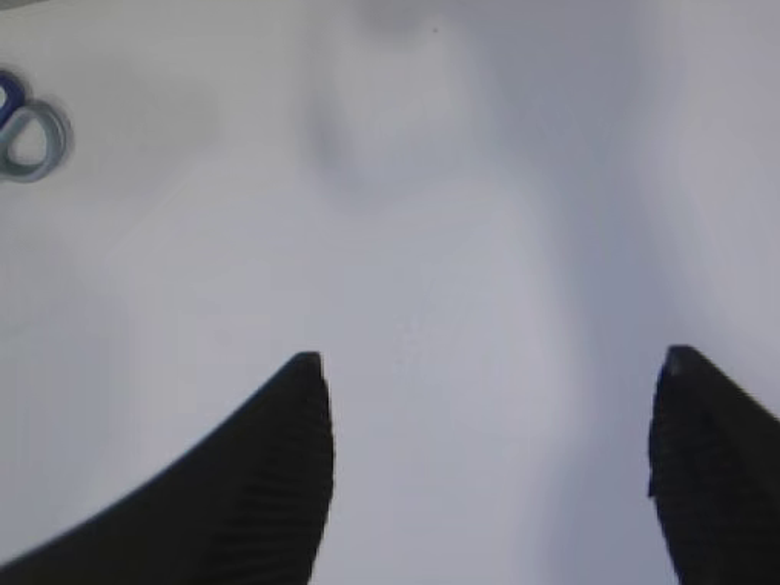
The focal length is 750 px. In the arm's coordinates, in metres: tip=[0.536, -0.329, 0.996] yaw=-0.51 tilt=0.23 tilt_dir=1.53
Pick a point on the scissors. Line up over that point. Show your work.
Scissors: pixel (19, 111)
Where the gripper would land: (526, 169)
Error right in the image ≈ -0.211 m
Error up in the image ≈ 0.022 m
Image right, in the arm's axes = (cos(yaw), sin(yaw)) = (cos(-0.51), sin(-0.51)) = (0.873, -0.488)
Image up, in the arm's axes = (-sin(yaw), cos(yaw)) = (0.488, 0.873)
Move = error right * image right + error up * image up = -0.211 * (0.873, -0.488) + 0.022 * (0.488, 0.873) = (-0.173, 0.122) m
Goal = tip + move = (0.536, -0.329) + (-0.173, 0.122) = (0.363, -0.207) m
Length of the move = sqrt((-0.173)^2 + 0.122^2) = 0.212 m
Lined up before the move (within 0.02 m)? 0.212 >= 0.02, so no
